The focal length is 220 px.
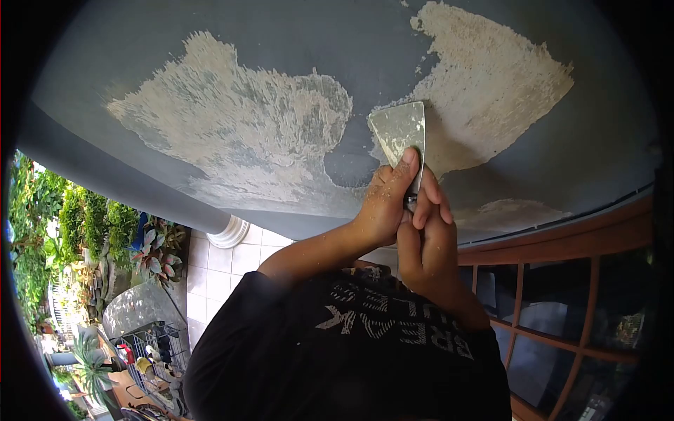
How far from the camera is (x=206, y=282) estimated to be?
169.7cm

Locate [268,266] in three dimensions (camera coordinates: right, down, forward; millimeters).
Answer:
(-117, 81, 338)

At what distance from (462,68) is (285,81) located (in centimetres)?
15.2

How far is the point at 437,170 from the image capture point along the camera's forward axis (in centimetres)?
30.6

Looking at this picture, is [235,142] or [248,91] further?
[235,142]

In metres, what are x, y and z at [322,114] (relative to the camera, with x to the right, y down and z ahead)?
(-0.018, -0.109, 0.210)

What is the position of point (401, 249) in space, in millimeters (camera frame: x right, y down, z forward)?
(61, 32, 207)

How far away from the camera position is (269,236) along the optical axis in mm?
1870

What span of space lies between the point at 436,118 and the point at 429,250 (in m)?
0.136

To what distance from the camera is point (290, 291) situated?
25.1 centimetres

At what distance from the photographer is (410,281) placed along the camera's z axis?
0.212 meters

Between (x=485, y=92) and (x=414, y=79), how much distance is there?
0.069m

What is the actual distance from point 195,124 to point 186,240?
2.019 metres

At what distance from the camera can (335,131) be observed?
0.793 feet

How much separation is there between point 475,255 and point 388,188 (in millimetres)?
1034

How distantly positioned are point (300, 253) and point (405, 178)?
0.604ft

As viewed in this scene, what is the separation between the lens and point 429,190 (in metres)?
0.189

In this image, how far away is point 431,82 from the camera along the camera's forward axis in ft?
0.475

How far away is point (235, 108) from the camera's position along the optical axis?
195 mm

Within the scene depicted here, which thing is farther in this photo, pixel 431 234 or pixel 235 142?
pixel 235 142
